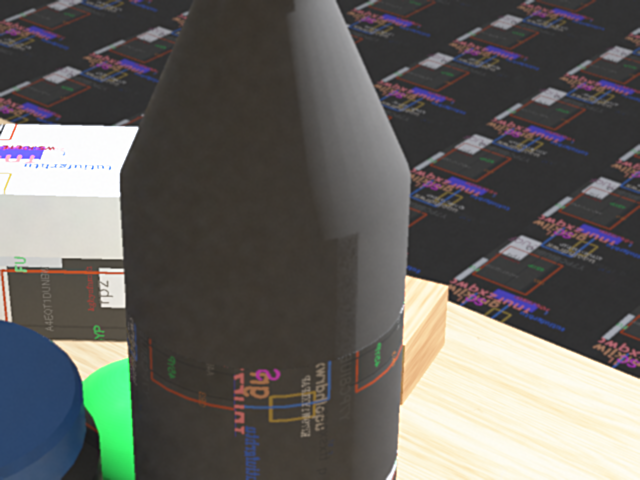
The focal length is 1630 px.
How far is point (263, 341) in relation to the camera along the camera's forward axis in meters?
0.406

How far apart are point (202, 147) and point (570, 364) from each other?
0.326 meters

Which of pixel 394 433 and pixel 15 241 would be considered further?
pixel 15 241

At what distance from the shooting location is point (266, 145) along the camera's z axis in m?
0.389

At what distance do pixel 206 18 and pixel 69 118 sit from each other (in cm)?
190.0

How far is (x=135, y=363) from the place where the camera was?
436 millimetres

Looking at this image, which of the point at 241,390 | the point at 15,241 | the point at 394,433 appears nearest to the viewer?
the point at 241,390

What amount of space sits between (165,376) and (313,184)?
6.9cm

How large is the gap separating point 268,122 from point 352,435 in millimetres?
93

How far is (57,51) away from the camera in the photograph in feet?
8.068

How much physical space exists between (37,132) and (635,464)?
11.29 inches

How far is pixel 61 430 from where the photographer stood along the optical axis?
16.10 inches

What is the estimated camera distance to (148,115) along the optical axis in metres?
0.410

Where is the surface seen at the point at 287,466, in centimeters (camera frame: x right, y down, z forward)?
(-0.9, 5.9, 42.6)

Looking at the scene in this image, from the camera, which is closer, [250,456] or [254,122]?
[254,122]

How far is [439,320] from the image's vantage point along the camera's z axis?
2.219ft

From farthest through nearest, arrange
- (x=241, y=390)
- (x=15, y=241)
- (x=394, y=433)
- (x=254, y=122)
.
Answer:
1. (x=15, y=241)
2. (x=394, y=433)
3. (x=241, y=390)
4. (x=254, y=122)

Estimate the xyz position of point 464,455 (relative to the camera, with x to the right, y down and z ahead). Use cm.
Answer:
(5.6, 8.3, 62.6)

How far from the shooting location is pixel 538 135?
2.235 meters

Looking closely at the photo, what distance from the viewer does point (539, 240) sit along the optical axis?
198.7cm

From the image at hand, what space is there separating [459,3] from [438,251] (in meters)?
0.799

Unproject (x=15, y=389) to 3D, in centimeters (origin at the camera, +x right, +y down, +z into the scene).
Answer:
(-7.9, 3.9, 42.2)
